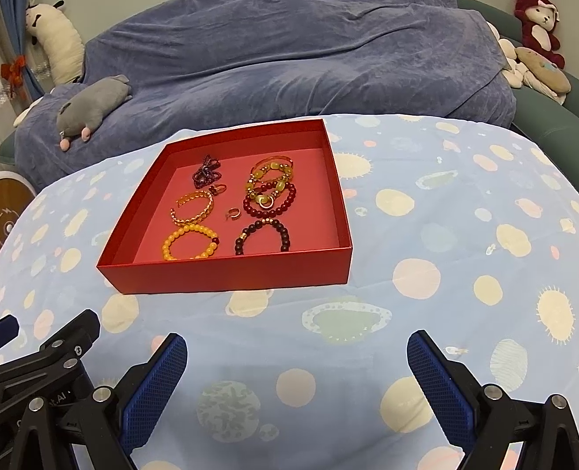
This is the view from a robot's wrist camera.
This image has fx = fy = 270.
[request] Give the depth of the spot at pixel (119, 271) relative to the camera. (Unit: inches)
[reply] 8.8
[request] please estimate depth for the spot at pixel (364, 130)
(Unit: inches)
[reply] 17.1
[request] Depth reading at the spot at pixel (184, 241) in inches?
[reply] 11.7
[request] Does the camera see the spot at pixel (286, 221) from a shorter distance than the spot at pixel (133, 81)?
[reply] Yep.
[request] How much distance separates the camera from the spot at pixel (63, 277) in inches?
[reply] 11.3
